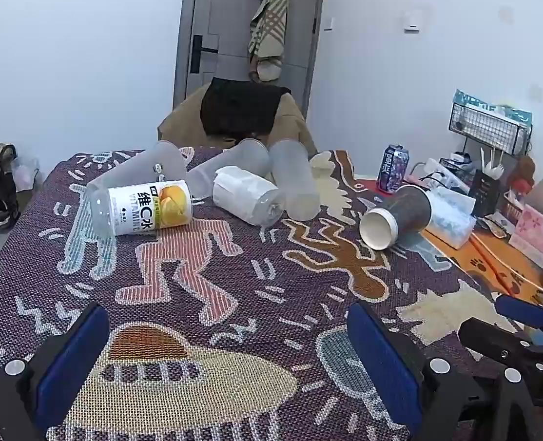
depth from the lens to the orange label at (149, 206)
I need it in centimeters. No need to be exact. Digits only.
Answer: 35
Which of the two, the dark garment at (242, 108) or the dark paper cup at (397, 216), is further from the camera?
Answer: dark garment
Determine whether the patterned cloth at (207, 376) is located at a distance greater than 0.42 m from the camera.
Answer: nope
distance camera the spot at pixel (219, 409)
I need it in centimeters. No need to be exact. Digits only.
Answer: 19
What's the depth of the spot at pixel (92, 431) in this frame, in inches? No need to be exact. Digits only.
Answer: 6
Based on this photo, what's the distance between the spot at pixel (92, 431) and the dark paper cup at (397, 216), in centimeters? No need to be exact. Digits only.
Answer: 45
